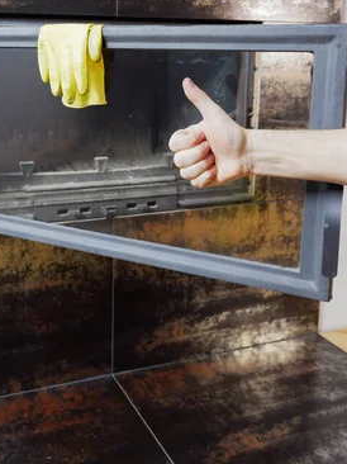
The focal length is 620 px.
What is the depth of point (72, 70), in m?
1.044
